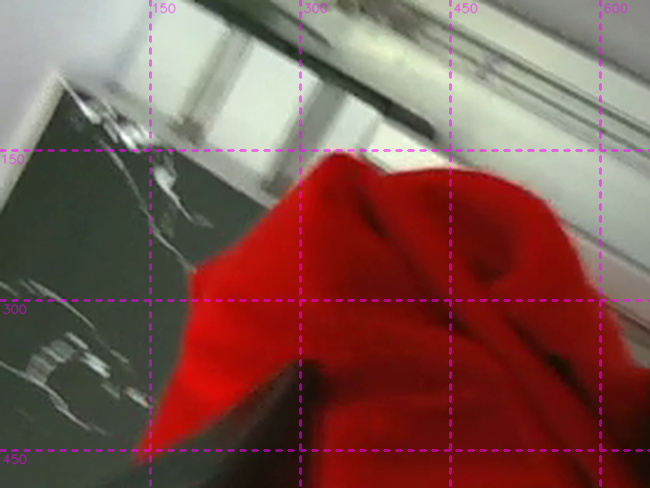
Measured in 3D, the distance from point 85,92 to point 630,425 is 15.5 cm.
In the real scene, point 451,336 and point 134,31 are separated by 13.0 cm, point to point.
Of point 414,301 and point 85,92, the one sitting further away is point 85,92.
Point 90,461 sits 21.9 cm from the camera.
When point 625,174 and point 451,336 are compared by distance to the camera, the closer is point 451,336.
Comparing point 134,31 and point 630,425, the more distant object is point 134,31.
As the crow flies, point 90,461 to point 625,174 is 14.0 cm.
